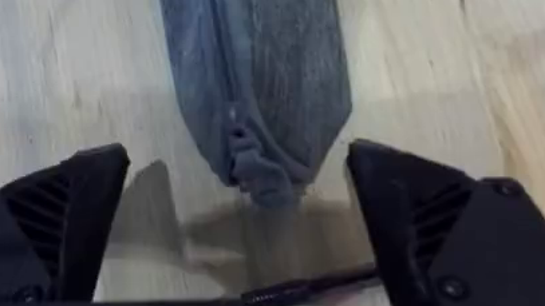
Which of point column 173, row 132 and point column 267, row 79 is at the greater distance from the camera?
point column 173, row 132
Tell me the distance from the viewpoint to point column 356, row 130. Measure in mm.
256
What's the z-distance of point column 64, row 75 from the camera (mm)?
261
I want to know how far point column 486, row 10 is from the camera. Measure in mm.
255
